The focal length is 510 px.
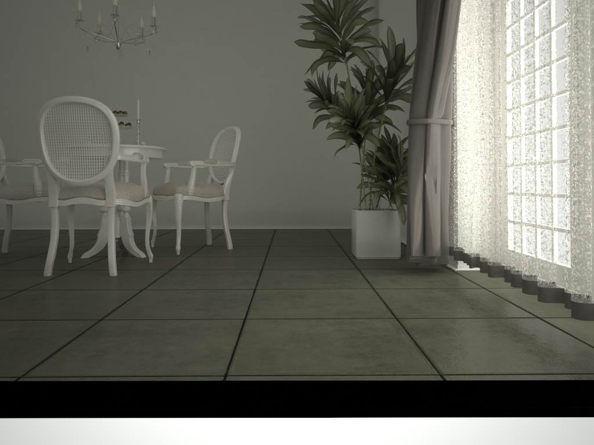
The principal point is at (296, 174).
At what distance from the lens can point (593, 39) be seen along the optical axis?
5.54 ft

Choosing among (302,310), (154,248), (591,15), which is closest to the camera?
(591,15)

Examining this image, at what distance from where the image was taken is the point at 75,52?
247 inches

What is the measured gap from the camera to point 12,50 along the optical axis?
20.5ft

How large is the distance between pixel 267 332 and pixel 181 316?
0.43m

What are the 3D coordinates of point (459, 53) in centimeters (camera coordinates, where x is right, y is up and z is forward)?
(96, 71, 302)

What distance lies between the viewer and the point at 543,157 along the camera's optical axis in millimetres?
1946

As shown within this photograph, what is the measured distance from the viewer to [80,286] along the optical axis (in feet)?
9.02

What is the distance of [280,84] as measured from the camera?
6284 millimetres

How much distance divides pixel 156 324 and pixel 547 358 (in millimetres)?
1398

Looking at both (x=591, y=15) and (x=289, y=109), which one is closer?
(x=591, y=15)

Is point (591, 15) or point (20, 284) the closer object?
point (591, 15)

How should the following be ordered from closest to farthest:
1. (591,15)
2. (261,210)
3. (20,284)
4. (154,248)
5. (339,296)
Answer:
(591,15) → (339,296) → (20,284) → (154,248) → (261,210)

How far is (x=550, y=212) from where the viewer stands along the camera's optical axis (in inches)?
76.2

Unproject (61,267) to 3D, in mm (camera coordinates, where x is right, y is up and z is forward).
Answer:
(-1545, -616, 3356)

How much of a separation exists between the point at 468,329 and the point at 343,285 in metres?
0.92

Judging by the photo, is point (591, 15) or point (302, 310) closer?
point (591, 15)

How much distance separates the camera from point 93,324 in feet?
6.60

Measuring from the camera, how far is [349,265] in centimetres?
346

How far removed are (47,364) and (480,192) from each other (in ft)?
6.71

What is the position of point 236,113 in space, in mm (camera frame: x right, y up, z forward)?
(-742, 746, 6271)

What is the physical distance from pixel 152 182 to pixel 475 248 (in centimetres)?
445

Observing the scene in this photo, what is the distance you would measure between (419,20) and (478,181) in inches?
43.1
